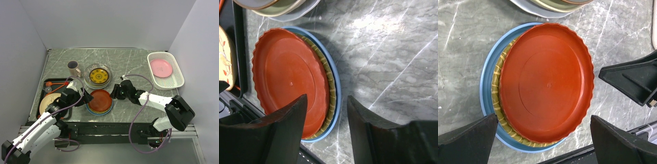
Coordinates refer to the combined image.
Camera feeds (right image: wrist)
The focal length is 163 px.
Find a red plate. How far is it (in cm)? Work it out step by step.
Location: (546, 83)
Opposite edges: (546, 23), (546, 142)
Apparent size = 142 − 23 = 119 px
Real size ≈ 16.9 cm
Distance from the camera = focal length × real size / apparent size = 163 × 16.9 / 119 = 23.1 cm
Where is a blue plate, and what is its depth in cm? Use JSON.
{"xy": [486, 93], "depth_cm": 19.9}
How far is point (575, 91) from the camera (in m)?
0.288
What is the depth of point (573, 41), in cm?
25.8
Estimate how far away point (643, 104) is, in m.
0.238
